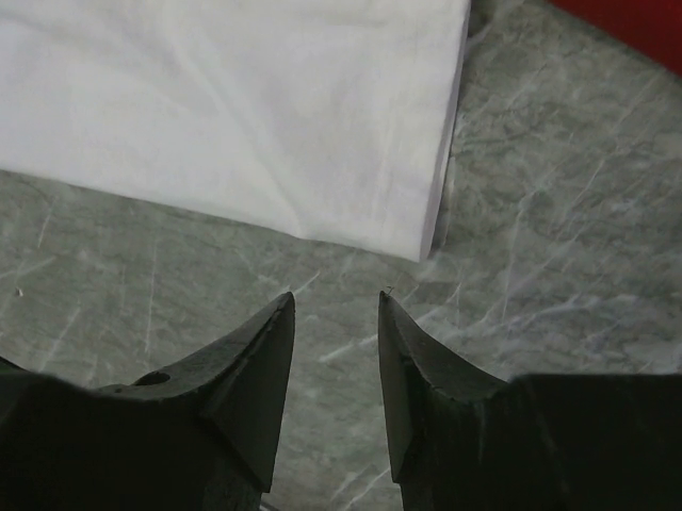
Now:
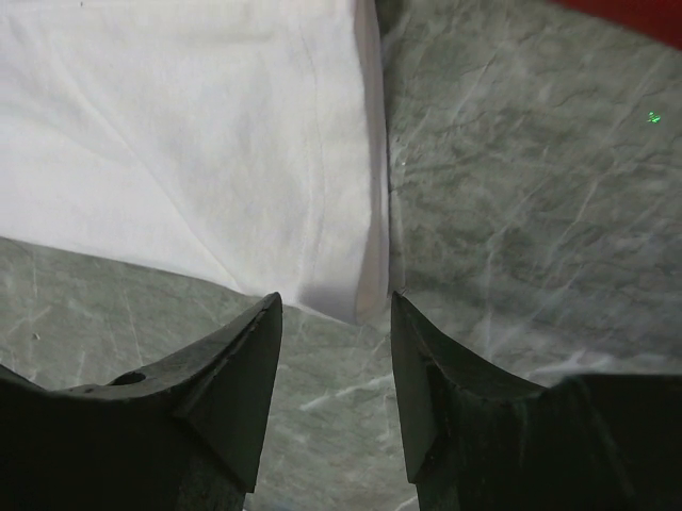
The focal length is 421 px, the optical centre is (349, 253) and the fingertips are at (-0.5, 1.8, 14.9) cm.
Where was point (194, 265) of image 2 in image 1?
[256, 208]
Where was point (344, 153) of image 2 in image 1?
[423, 120]
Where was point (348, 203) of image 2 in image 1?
[418, 161]
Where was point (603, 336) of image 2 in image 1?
[595, 281]
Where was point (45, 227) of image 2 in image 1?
[91, 167]
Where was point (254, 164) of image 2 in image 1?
[341, 121]
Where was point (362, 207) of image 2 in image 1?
[429, 164]
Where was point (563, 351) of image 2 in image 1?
[564, 294]
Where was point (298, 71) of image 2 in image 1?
[401, 52]
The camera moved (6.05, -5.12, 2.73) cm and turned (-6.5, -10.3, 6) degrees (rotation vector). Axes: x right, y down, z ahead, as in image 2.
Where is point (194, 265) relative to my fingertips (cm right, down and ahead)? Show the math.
Same point in image 1: (256, 208)
Lens distortion: small
Without the rotation = (256, 208) rotated by (6.5, 10.3, -6) degrees = (326, 167)
Shift in x = 326 - 194 = 132 px
Pixels from centre = 326 - 349 = -23 px
Depth = (focal length × move right - pixels from centre × move ahead) / shift = (421 × 6.05 - (-23) × 2.73) / 132 = (2547.05 - (-62.79)) / 132 = 2609.84 / 132 = 19.8 cm
Right of the camera = (x - centre x) × depth / focal length = (194 - 349) × 19.8 / 421 = -7.3 cm
Down from the camera = (y - centre y) × depth / focal length = (265 - 253) × 19.8 / 421 = 0.6 cm
From the fingertips = (right, down, depth) - fingertips = (-7.3, 0.6, 19.8) - (-0.5, 1.8, 14.9) = (-6.8, -1.2, 4.9) cm
If I closed now, would that point be between the fingertips? no
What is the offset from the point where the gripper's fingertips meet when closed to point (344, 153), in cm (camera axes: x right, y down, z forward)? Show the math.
Same point in image 1: (423, 120)
Lens distortion: small
Without the rotation = (423, 120) rotated by (6.5, 10.3, -6) degrees = (491, 45)
Shift in x = 491 - 344 = 147 px
Pixels from centre = 491 - 349 = 142 px
Depth = (focal length × move right - pixels from centre × move ahead) / shift = (421 × 6.05 - 142 × 2.73) / 147 = (2547.05 - 387.66) / 147 = 2159.39 / 147 = 14.7 cm
Right of the camera = (x - centre x) × depth / focal length = (344 - 349) × 14.7 / 421 = -0.2 cm
Down from the camera = (y - centre y) × depth / focal length = (153 - 253) × 14.7 / 421 = -3.5 cm
From the fingertips = (right, down, depth) - fingertips = (-0.2, -3.5, 14.7) - (-0.5, 1.8, 14.9) = (0.3, -5.3, -0.2) cm
If I closed now, would that point be between the fingertips? no
